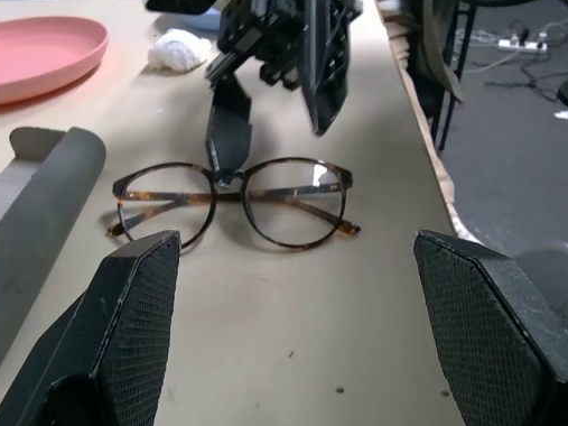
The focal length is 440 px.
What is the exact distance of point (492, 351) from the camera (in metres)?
0.071

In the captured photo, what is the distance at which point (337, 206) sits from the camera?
25.2 centimetres

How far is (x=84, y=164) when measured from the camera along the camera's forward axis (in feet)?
0.840

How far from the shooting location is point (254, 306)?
20.0cm

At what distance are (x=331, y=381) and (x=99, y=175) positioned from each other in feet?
0.649

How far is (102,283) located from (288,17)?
0.204 m

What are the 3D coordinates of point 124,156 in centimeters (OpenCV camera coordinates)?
(-11.0, -3.9, 30.0)

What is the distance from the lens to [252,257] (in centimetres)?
22.4

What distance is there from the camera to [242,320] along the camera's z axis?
0.636 ft

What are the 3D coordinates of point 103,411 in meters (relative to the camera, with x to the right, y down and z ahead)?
(-0.025, 0.028, 0.060)

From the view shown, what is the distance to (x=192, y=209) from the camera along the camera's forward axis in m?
0.253

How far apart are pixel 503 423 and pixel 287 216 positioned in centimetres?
18.2

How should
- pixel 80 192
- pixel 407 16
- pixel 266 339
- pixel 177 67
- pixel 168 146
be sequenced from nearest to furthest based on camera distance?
pixel 266 339
pixel 80 192
pixel 168 146
pixel 177 67
pixel 407 16

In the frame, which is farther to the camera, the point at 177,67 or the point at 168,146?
the point at 177,67

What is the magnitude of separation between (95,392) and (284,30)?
228mm

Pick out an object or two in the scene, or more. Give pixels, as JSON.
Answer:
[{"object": "glasses", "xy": [232, 198]}]

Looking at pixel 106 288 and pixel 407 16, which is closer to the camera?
pixel 106 288

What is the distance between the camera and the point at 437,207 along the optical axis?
0.821ft
